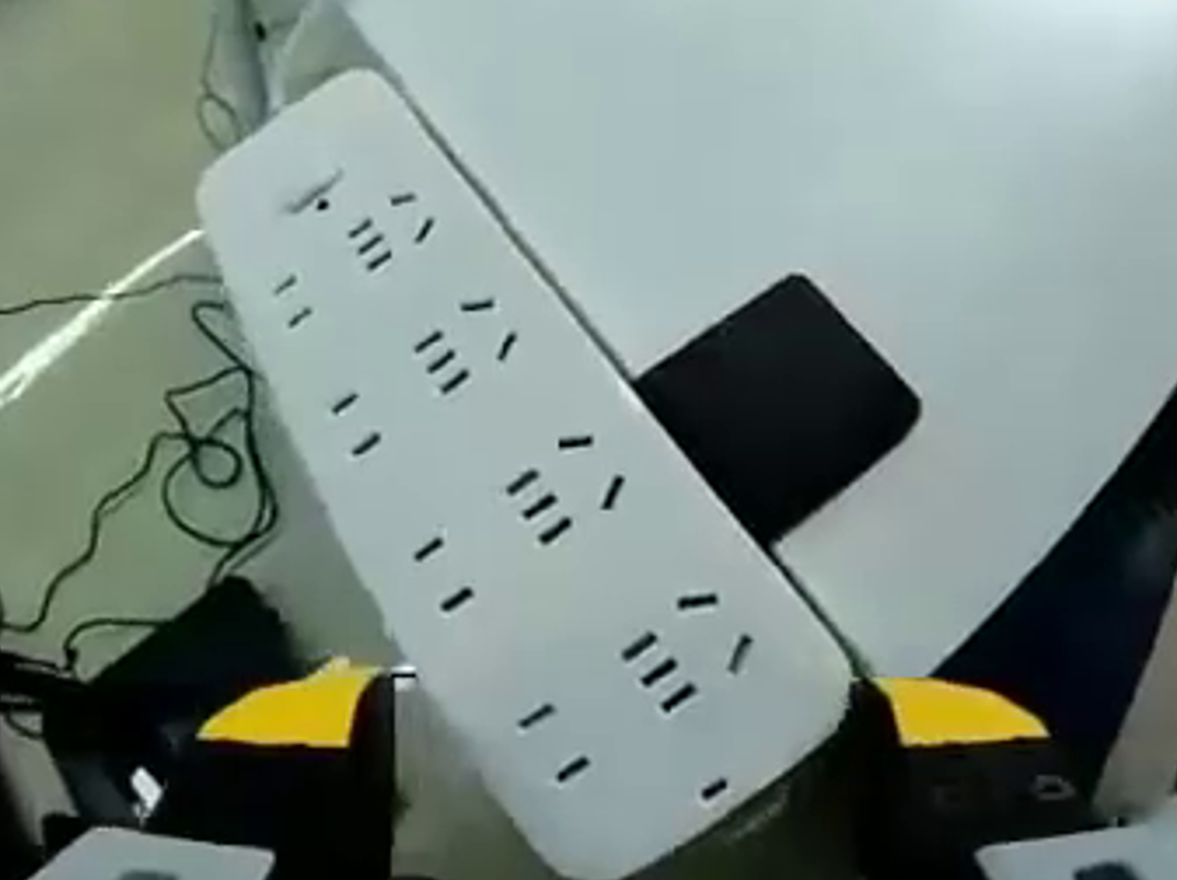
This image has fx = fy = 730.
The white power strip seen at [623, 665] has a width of 7.2 cm.
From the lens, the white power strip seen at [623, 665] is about 13.3 cm away.
